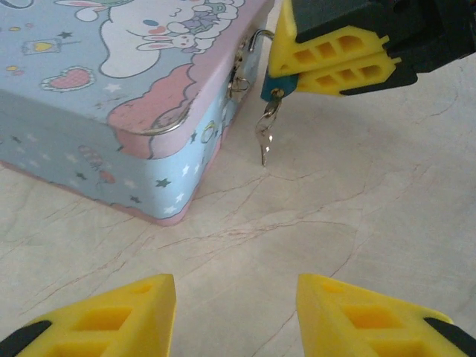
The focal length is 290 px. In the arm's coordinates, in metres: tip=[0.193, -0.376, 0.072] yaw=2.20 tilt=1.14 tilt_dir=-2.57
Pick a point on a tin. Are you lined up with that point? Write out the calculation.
Tin: at (111, 97)
Spot straight below the gripper: (221, 329)
Gap right in the image ≈ -0.051 m
Gap up in the image ≈ 0.066 m
Image right, in the arm's axes = (cos(yaw), sin(yaw)) = (cos(2.20), sin(2.20)) = (-0.589, 0.808)
Image up, in the arm's axes = (-sin(yaw), cos(yaw)) = (-0.808, -0.589)
Move = gap right × image right + gap up × image up = -0.051 × (-0.589, 0.808) + 0.066 × (-0.808, -0.589) = (-0.023, -0.080) m
New position = tip + move = (0.193, -0.376) + (-0.023, -0.080) = (0.170, -0.456) m
Distance to move = √((-0.023)² + (-0.080)²) = 0.083 m
Lined up (within 0.02 m)? 0.083 ≥ 0.02, so no
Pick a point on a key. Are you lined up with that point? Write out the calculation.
Key: at (265, 141)
Spot straight below the gripper: (221, 329)
Gap right in the image ≈ 0.028 m
Gap up in the image ≈ 0.116 m
Image right, in the arm's axes = (cos(yaw), sin(yaw)) = (cos(2.20), sin(2.20)) = (-0.589, 0.808)
Image up, in the arm's axes = (-sin(yaw), cos(yaw)) = (-0.808, -0.589)
Move = gap right × image right + gap up × image up = 0.028 × (-0.589, 0.808) + 0.116 × (-0.808, -0.589) = (-0.110, -0.046) m
New position = tip + move = (0.193, -0.376) + (-0.110, -0.046) = (0.083, -0.422) m
Distance to move = √((-0.110)² + (-0.046)²) = 0.119 m
Lined up (within 0.02 m)? 0.119 ≥ 0.02, so no
